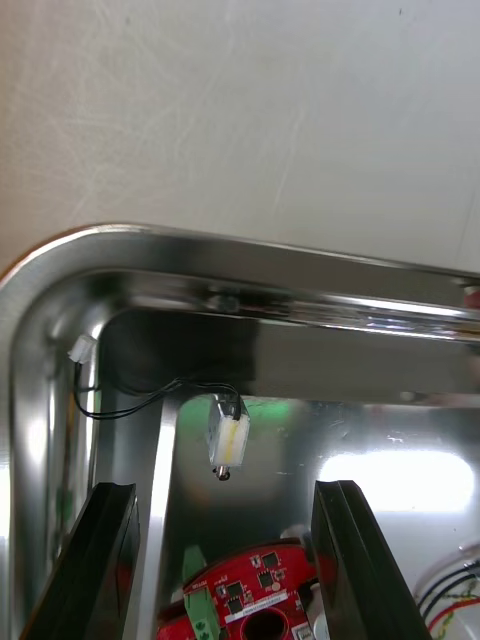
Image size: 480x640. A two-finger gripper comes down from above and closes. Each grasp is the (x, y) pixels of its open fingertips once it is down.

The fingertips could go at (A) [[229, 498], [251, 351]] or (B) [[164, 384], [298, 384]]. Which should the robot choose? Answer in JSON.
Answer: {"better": "A", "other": "slips"}

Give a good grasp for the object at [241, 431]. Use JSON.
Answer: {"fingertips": [[180, 427], [271, 428]]}

